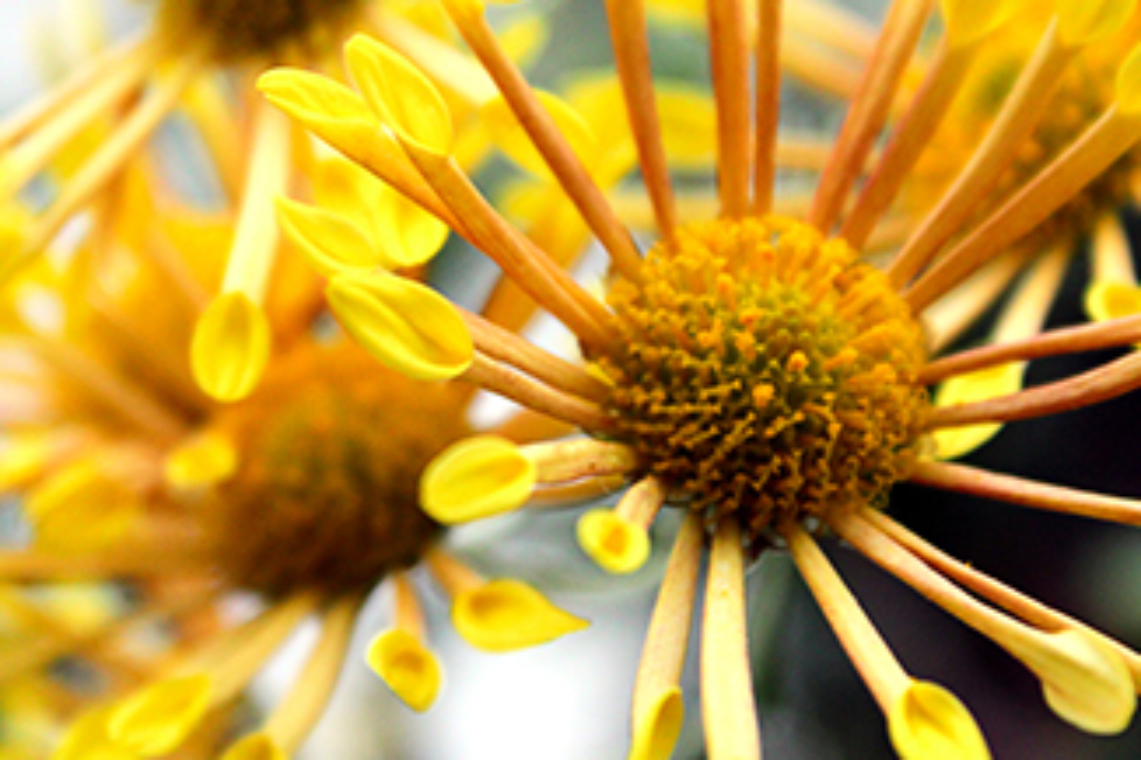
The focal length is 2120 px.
- the disc floret seen at column 764, row 372 distance to camera: 11.0 cm
- the disc floret seen at column 764, row 372 ↔ the spot at column 971, row 376 distance: 1.2 cm
- sensor-to-spot at column 638, row 281 distance: 11.2 cm
- proximity winner the spot at column 971, row 376 vs the spot at column 176, row 558: the spot at column 971, row 376
- measured depth of the spot at column 393, row 509: 13.1 cm
- 3D dist the spot at column 176, row 558 to the spot at column 393, row 509: 1.5 cm
